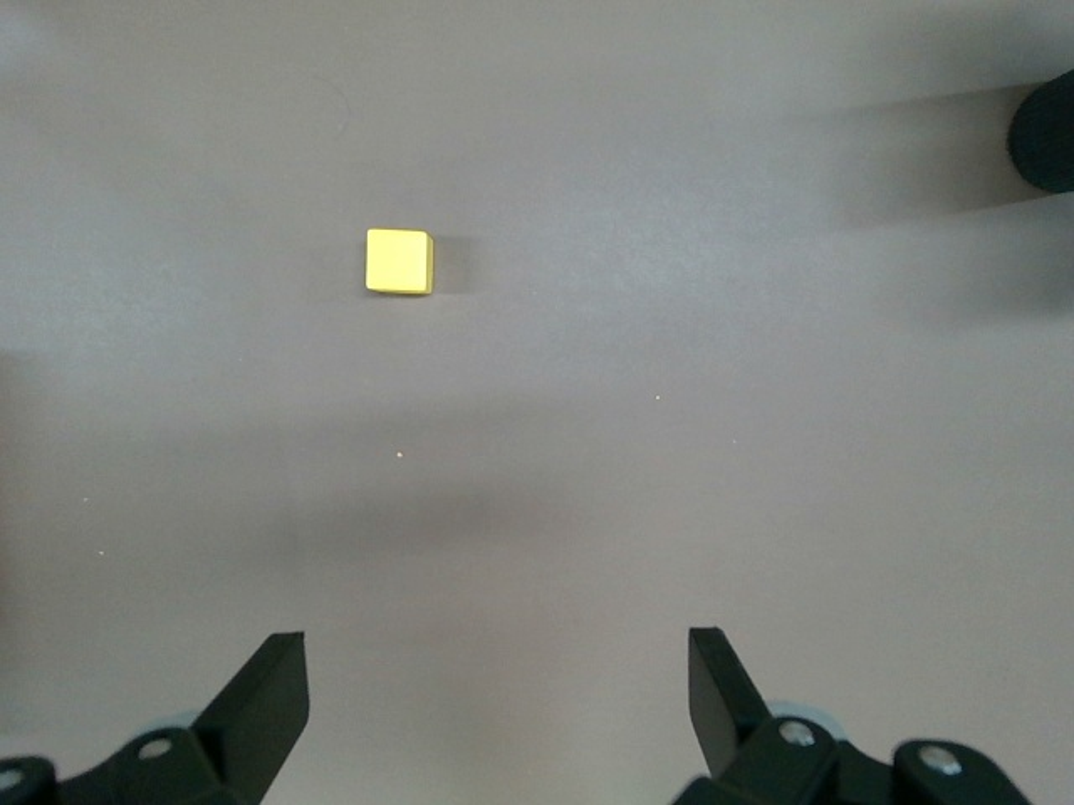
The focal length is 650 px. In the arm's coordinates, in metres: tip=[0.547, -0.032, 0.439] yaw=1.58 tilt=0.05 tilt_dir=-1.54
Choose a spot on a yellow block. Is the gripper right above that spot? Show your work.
Yellow block: pixel (396, 252)
Where the gripper would land: (549, 413)
Error right in the image ≈ -0.123 m
Error up in the image ≈ 0.144 m
Image right, in the arm's axes = (cos(yaw), sin(yaw)) = (cos(1.58), sin(1.58)) = (-0.009, 1.000)
Image up, in the arm's axes = (-sin(yaw), cos(yaw)) = (-1.000, -0.009)
Move = error right · image right + error up · image up = -0.123 · (-0.009, 1.000) + 0.144 · (-1.000, -0.009) = (-0.143, -0.124) m
New position = tip + move = (0.547, -0.032) + (-0.143, -0.124) = (0.404, -0.156) m
Length of the move = √((-0.143)² + (-0.124)²) = 0.189 m
Lined up (within 0.02 m)? 0.189 ≥ 0.02, so no
